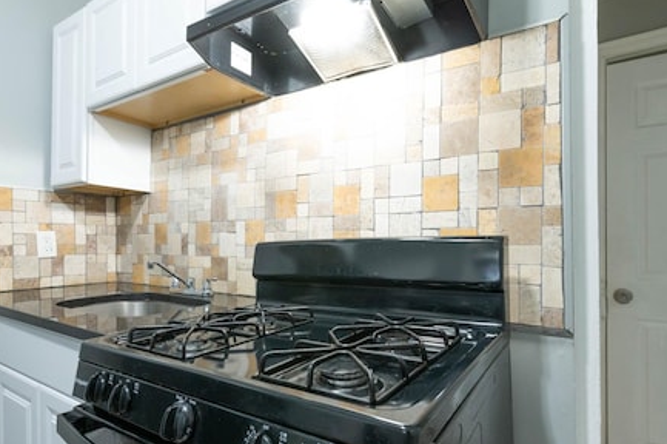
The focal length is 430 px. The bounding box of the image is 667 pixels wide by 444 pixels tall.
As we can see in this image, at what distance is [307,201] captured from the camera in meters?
1.46

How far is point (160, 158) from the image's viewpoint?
1981 mm

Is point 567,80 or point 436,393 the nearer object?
point 436,393

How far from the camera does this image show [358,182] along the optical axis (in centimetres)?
134

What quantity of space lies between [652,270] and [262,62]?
6.57ft

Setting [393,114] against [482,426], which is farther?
[393,114]

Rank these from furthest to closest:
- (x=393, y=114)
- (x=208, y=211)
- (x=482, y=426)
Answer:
(x=208, y=211), (x=393, y=114), (x=482, y=426)

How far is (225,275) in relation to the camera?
1.68 m

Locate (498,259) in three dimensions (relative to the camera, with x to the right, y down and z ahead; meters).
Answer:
(0.37, 0.09, 1.01)

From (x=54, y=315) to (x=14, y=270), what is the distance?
82 centimetres

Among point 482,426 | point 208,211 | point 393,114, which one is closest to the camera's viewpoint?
point 482,426

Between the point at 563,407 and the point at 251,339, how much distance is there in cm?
74

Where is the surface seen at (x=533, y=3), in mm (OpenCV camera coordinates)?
(484, -529, 1120)

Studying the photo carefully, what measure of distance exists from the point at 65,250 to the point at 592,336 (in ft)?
6.97

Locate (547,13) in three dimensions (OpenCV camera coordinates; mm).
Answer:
(507, -496, 1098)

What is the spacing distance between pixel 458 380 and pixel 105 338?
763mm

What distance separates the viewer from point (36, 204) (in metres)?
1.90

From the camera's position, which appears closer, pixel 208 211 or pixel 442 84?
pixel 442 84

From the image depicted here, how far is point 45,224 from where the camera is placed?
1.92 m

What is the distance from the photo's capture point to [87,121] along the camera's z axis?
1.76 m

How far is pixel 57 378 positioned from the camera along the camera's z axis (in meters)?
1.15

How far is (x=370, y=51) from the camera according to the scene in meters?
1.27

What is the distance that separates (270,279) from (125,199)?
121cm
